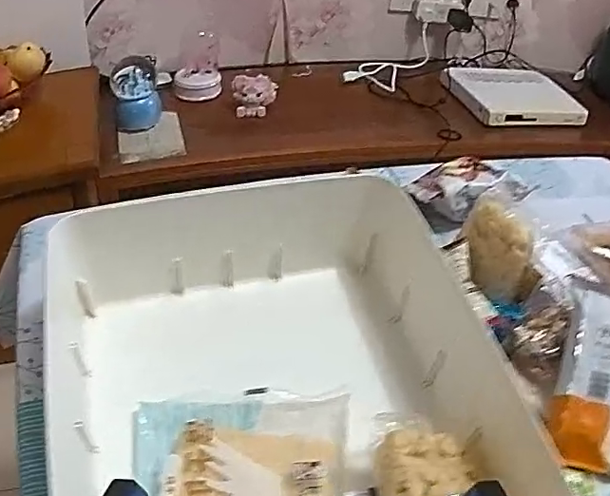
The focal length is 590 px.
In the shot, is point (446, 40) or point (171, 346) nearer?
point (171, 346)

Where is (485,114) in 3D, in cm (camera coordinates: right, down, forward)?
(41.1, -31.7, 128.7)

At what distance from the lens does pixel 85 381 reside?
14.34 inches

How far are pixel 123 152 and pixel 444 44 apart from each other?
2.942 feet

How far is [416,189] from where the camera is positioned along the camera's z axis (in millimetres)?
543

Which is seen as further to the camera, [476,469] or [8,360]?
[8,360]

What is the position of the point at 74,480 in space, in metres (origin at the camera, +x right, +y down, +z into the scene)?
(-0.120, 0.116, 0.267)

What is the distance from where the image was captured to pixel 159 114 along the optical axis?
1173 mm

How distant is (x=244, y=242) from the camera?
425mm

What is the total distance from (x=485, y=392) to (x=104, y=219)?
26.5 cm

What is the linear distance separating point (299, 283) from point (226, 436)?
15.8 cm

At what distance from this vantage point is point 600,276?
1.468 feet

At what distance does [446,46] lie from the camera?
1.49 meters

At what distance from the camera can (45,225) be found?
1.595 feet

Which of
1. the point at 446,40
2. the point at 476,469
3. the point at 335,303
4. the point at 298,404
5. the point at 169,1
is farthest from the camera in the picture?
the point at 446,40

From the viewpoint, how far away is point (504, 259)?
421 mm

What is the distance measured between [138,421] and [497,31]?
1497 millimetres

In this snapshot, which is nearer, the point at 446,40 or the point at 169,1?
the point at 169,1

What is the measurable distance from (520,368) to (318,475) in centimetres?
17.3

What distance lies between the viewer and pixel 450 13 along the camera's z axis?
140.6cm

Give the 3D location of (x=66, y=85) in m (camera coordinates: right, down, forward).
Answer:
(-0.467, -0.339, 1.071)

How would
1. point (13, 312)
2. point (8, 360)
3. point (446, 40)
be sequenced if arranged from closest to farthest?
point (13, 312) < point (8, 360) < point (446, 40)

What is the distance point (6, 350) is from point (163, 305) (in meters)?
0.87
